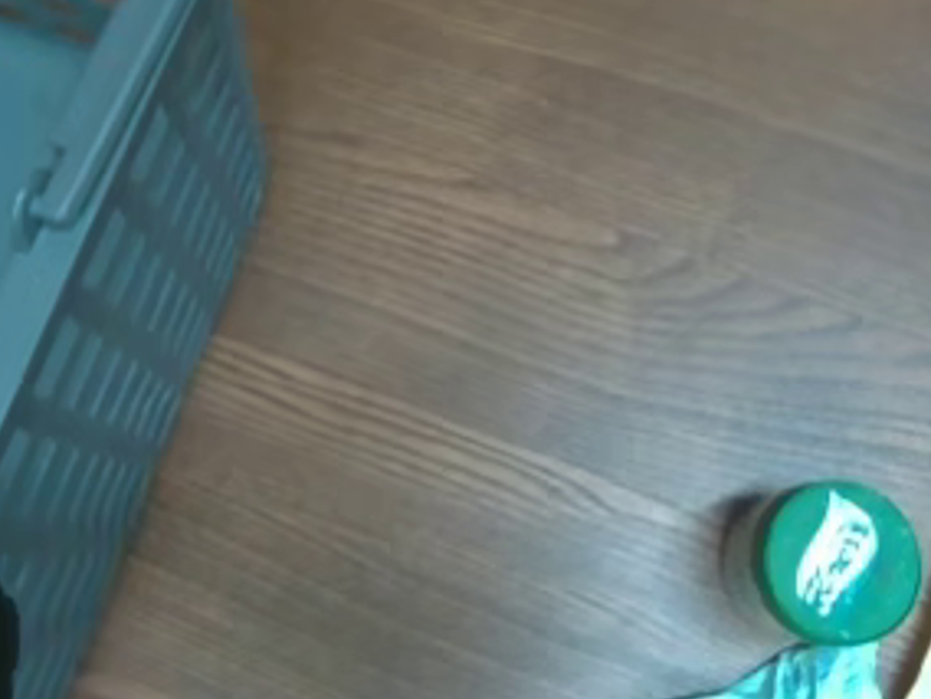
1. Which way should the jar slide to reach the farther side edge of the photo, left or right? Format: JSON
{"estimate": "left"}
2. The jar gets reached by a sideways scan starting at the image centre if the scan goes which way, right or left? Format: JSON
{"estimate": "right"}
